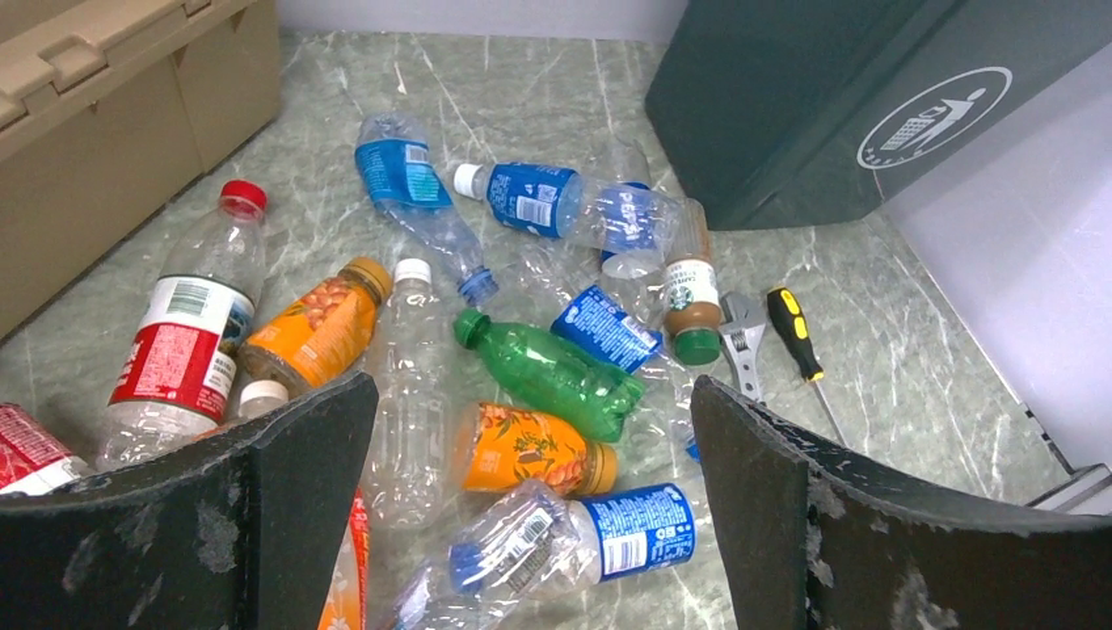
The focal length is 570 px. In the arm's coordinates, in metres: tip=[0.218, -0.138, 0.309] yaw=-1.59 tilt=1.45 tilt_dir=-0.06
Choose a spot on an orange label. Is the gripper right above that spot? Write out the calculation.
Orange label: at (530, 446)
Going straight down, the gripper lands at: (409, 558)
Offset right in the image ≈ 0.066 m
Offset up in the image ≈ 0.066 m
Image right, in the arm's axes = (cos(yaw), sin(yaw)) = (cos(-1.59), sin(-1.59)) = (-0.019, -1.000)
Image up, in the arm's axes = (-sin(yaw), cos(yaw)) = (1.000, -0.019)
Move = offset right × image right + offset up × image up = 0.066 × (-0.019, -1.000) + 0.066 × (1.000, -0.019) = (0.065, -0.067) m
Target = tip + move = (0.218, -0.138) + (0.065, -0.067) = (0.283, -0.205) m
Distance to move = √(0.065² + (-0.067)²) = 0.093 m
Lined up (within 0.02 m)? 0.093 ≥ 0.02, so no
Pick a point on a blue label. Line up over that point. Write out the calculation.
Blue label: at (643, 517)
Going straight down, the gripper lands at: (409, 558)
Offset right in the image ≈ 0.151 m
Offset up in the image ≈ 0.027 m
Image right, in the arm's axes = (cos(yaw), sin(yaw)) = (cos(-1.59), sin(-1.59)) = (-0.019, -1.000)
Image up, in the arm's axes = (-sin(yaw), cos(yaw)) = (1.000, -0.019)
Move = offset right × image right + offset up × image up = 0.151 × (-0.019, -1.000) + 0.027 × (1.000, -0.019) = (0.024, -0.152) m
Target = tip + move = (0.218, -0.138) + (0.024, -0.152) = (0.242, -0.290) m
Distance to move = √(0.024² + (-0.152)²) = 0.154 m
Lined up before the move (within 0.02 m)? 0.154 ≥ 0.02, so no
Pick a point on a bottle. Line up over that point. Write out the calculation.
Bottle: at (168, 399)
Going straight down, the gripper lands at: (409, 558)
Offset right in the image ≈ -0.160 m
Offset up in the image ≈ 0.071 m
Image right, in the arm's axes = (cos(yaw), sin(yaw)) = (cos(-1.59), sin(-1.59)) = (-0.019, -1.000)
Image up, in the arm's axes = (-sin(yaw), cos(yaw)) = (1.000, -0.019)
Move = offset right × image right + offset up × image up = -0.160 × (-0.019, -1.000) + 0.071 × (1.000, -0.019) = (0.074, 0.159) m
Target = tip + move = (0.218, -0.138) + (0.074, 0.159) = (0.292, 0.021) m
Distance to move = √(0.074² + 0.159²) = 0.175 m
Lined up before the move (within 0.02 m)? 0.175 ≥ 0.02, so no
